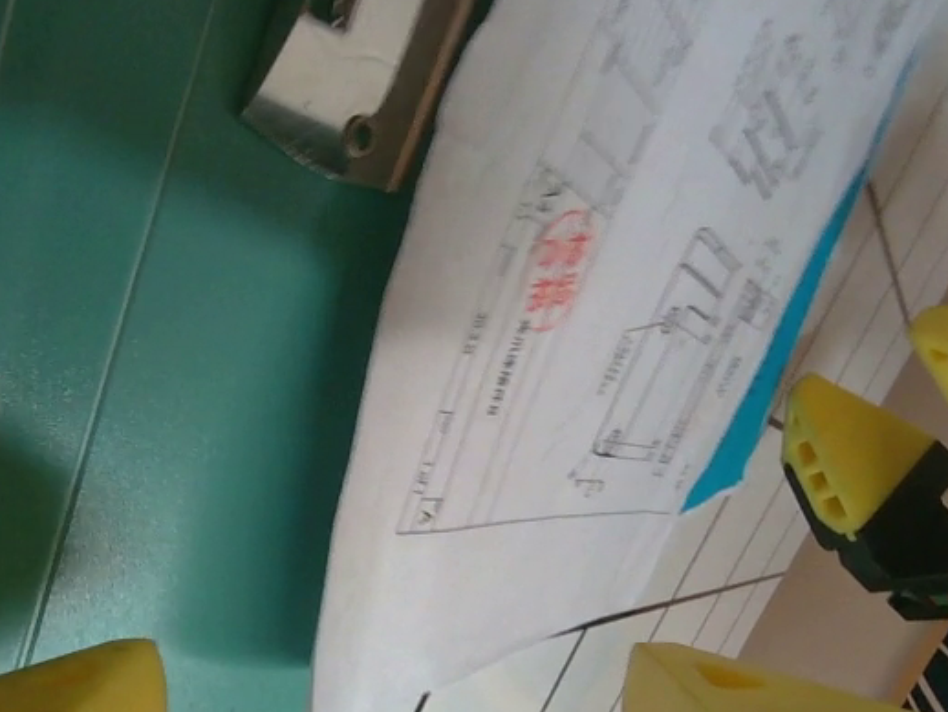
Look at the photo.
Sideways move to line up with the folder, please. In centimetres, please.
For the folder: 3.8 cm left.
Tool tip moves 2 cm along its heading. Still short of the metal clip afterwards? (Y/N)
Y
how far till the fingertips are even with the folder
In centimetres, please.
The folder: 1.1 cm.
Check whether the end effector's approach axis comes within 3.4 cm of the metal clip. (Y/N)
N
